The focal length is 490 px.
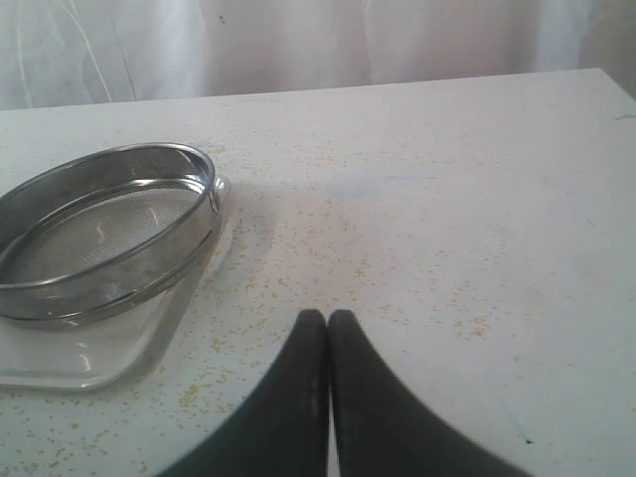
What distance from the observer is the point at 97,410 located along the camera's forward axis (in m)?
0.30

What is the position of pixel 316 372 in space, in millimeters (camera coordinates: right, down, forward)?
(0, 28, 88)

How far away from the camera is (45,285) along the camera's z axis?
0.33m

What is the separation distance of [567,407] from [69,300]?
31.7cm

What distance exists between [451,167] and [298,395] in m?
0.44

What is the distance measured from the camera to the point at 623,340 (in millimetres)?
297

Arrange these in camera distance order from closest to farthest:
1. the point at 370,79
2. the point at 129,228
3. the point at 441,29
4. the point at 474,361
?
the point at 474,361
the point at 129,228
the point at 441,29
the point at 370,79

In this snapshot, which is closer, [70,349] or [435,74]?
[70,349]

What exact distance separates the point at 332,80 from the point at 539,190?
1.338 ft

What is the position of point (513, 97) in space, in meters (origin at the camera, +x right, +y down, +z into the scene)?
(0.243, -0.150, 0.612)

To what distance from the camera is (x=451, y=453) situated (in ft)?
0.20

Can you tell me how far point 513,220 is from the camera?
0.41 m

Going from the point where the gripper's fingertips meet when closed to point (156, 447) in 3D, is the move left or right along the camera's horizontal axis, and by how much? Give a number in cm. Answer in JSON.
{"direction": "left", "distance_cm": 9.2}

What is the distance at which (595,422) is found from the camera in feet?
0.84

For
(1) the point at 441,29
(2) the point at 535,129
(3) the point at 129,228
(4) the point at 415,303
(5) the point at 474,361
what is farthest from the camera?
(1) the point at 441,29

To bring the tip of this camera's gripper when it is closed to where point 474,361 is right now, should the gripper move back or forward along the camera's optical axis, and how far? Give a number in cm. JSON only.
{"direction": "forward", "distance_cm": 17.7}

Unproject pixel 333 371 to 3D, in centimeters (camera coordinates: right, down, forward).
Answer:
(0.3, 2.8, 9.0)

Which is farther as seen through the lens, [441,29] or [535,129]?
[441,29]

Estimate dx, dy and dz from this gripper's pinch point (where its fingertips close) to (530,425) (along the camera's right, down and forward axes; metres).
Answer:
(0.110, 0.075, 0.140)

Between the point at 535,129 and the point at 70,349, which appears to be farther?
the point at 535,129

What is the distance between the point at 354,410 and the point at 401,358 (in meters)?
0.24

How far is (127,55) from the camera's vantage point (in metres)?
0.79

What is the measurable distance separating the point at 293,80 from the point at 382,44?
14.6 cm

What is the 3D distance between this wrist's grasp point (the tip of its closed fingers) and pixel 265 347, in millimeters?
217

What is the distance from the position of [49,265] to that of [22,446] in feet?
0.59

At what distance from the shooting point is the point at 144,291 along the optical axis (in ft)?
1.18

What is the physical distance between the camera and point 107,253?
1.428ft
